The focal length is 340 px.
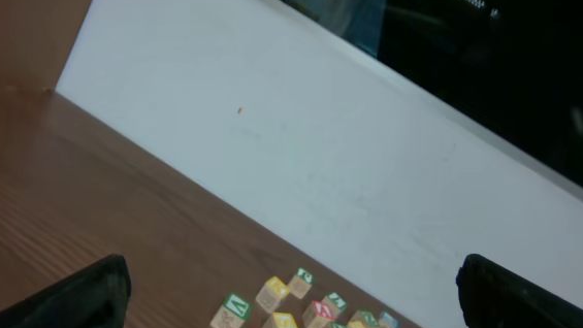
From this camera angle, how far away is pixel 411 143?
58.4 centimetres

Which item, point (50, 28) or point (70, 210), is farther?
point (50, 28)

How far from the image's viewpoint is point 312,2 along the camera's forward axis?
0.654 metres

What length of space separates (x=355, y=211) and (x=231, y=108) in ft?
0.977

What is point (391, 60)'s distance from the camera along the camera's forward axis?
26.42 inches

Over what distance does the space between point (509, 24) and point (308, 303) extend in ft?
2.151

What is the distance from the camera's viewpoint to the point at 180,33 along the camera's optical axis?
621mm

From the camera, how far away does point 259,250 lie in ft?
1.875

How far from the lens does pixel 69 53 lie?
2.162ft

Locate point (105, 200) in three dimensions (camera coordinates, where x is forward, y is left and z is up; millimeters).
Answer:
(465, 258, -51)

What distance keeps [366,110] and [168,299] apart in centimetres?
42.0

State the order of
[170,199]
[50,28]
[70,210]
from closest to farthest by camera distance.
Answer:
[70,210]
[170,199]
[50,28]

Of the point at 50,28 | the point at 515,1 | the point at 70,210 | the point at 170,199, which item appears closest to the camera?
the point at 70,210

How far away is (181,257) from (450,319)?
0.513 m

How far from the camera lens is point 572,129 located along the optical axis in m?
0.661

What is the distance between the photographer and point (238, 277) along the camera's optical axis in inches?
18.76

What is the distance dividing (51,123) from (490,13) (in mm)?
842

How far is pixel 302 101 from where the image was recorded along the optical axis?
599mm

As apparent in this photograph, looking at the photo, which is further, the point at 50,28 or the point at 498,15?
the point at 498,15

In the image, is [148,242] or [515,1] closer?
[148,242]

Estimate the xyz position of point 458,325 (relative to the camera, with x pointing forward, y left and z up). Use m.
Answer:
(0.636, -0.316, -0.305)

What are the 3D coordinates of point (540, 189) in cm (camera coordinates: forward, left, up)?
(57.3, -42.8, -4.4)

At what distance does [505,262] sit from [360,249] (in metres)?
0.255
